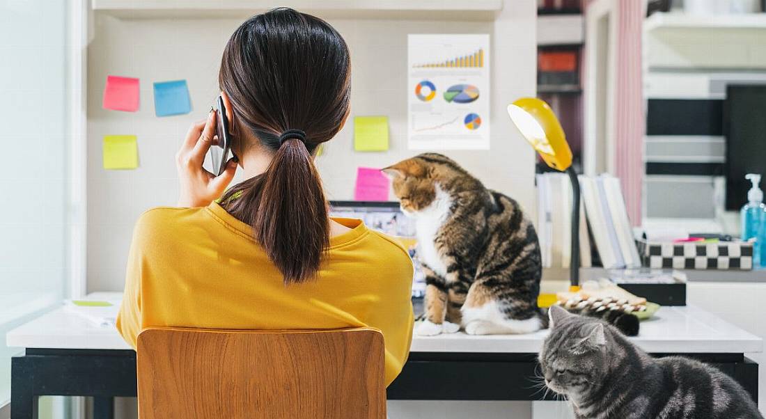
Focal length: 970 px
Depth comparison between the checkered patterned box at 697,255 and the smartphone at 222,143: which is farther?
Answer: the checkered patterned box
